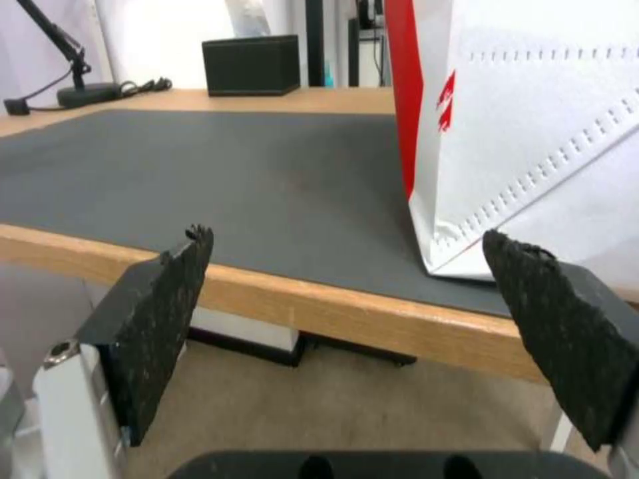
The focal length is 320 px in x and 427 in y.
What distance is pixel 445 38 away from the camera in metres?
0.186

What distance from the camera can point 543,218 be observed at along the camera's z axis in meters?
0.187

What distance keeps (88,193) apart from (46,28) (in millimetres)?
701

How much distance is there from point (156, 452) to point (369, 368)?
731 millimetres

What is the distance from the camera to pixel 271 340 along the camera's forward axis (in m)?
1.229

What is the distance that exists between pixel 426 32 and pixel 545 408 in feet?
3.799

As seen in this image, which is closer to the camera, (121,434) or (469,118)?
(121,434)

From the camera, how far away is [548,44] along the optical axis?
0.164 meters

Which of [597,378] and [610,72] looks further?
[610,72]

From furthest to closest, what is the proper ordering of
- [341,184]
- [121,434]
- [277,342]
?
[277,342] > [341,184] > [121,434]

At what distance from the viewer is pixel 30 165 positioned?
0.458 m

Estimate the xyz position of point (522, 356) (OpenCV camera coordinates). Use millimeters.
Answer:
(122, 53, 194)

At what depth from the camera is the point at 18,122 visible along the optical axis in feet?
2.249

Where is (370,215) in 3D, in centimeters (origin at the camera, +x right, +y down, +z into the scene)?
(4.5, -1.6, 29.0)

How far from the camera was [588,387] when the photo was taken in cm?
7.9

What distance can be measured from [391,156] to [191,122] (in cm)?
38.8

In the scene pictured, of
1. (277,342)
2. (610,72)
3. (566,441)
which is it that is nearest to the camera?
(610,72)

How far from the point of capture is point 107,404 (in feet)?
0.232

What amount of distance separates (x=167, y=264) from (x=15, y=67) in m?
1.434

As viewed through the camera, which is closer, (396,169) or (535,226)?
(535,226)

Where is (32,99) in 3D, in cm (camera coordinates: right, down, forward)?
(-73.2, -26.8, 82.0)

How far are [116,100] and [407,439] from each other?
3.570 ft

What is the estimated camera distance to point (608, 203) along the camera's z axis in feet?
0.566
